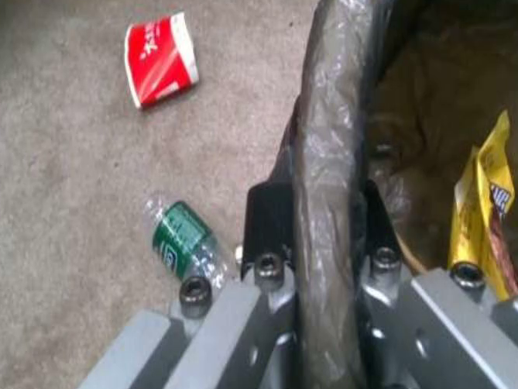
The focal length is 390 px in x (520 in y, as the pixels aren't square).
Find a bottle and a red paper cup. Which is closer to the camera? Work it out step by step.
Bottle: pixel (184, 241), depth ≈ 44.6 cm
Red paper cup: pixel (158, 49), depth ≈ 61.8 cm
Depths: 44.6 < 61.8
Closer: bottle
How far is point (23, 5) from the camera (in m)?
0.751
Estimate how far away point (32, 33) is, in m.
0.701
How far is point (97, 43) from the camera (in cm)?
71.3
